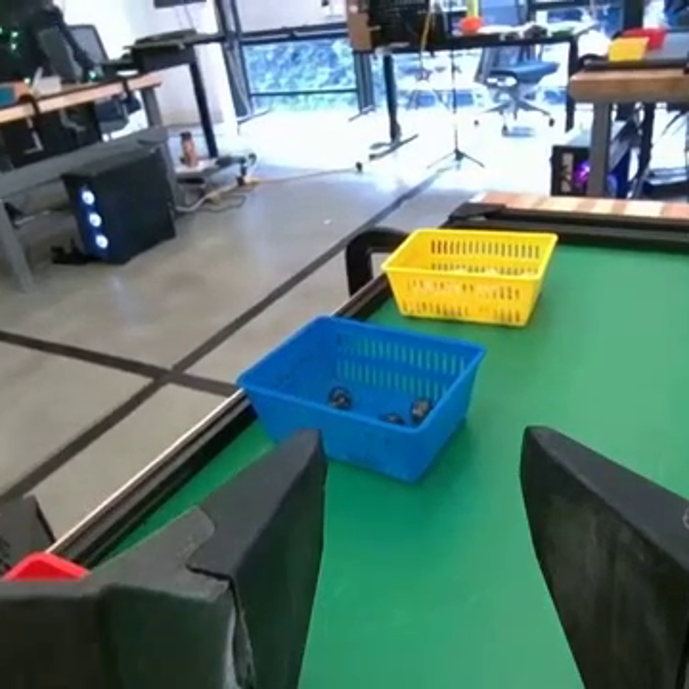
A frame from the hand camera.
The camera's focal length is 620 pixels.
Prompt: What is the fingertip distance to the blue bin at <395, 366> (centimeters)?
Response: ~41.9 cm

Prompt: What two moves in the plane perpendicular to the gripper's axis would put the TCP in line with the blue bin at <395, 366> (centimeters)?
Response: right 1.3 cm, down 13.8 cm

